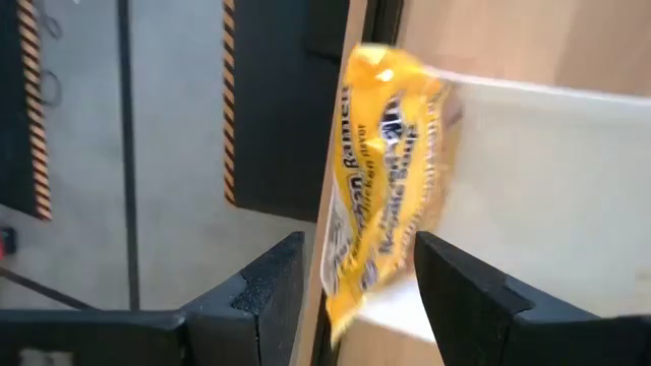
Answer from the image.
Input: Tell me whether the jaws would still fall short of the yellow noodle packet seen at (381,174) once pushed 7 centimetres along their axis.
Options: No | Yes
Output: No
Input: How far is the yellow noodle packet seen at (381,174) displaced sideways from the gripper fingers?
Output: 1.3 centimetres to the right
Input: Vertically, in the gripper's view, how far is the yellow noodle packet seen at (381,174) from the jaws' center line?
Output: 1.1 centimetres up
